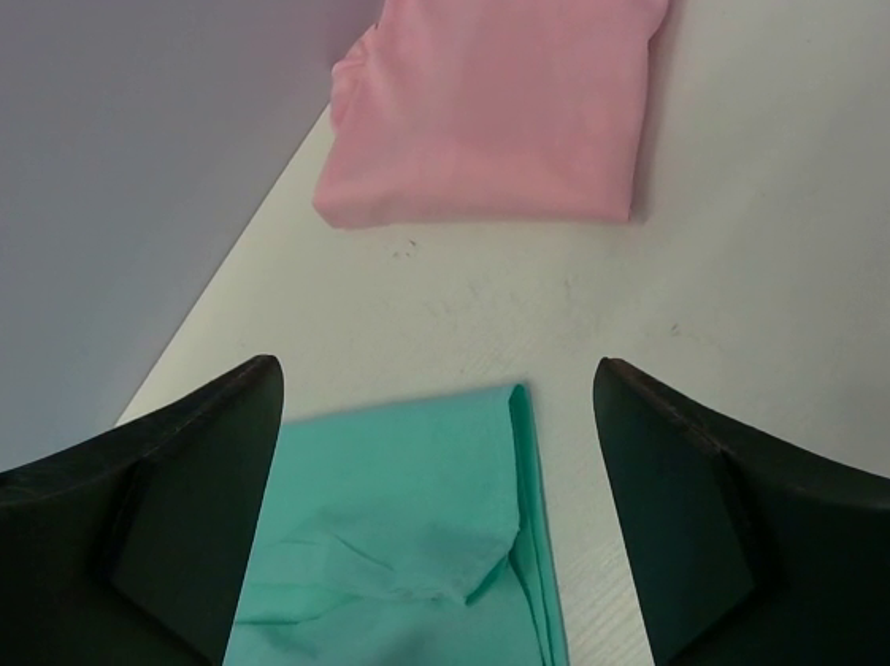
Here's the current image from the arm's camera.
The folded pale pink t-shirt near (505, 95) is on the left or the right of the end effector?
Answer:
Right.
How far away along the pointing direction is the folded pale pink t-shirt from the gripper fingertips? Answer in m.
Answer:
About 0.230 m.
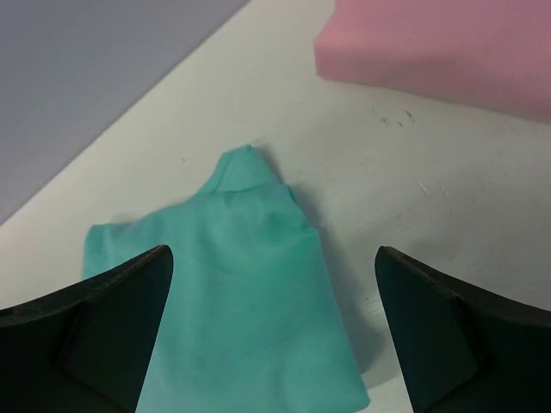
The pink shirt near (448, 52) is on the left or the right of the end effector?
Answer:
Right.
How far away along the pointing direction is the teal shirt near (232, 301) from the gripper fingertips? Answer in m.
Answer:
About 0.021 m.
